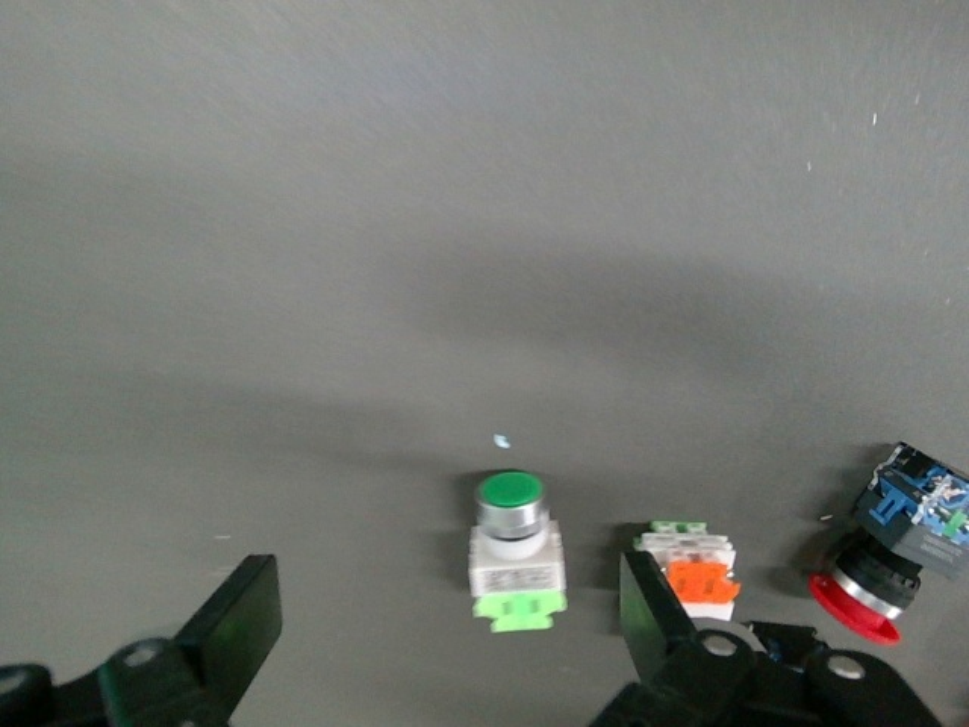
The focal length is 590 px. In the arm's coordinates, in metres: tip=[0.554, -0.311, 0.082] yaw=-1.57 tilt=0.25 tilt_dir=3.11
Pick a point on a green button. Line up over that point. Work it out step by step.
Green button: at (509, 488)
Where the gripper would land: (466, 446)
Error right in the picture ~ 0.018 m
Error up in the picture ~ -0.012 m
Picture right, in the arm's axes = (cos(yaw), sin(yaw)) = (cos(-1.57), sin(-1.57)) = (0.001, -1.000)
Picture up, in the arm's axes = (-sin(yaw), cos(yaw)) = (1.000, 0.001)
Move = error right * picture right + error up * picture up = 0.018 * (0.001, -1.000) + (-0.012) * (1.000, 0.001) = (-0.012, -0.018) m
Target = tip + move = (0.554, -0.311) + (-0.012, -0.018) = (0.542, -0.329) m
Distance to move = sqrt((-0.012)**2 + (-0.018)**2) = 0.022 m
Lined up before the move (within 0.02 m)? 0.022 >= 0.02, so no
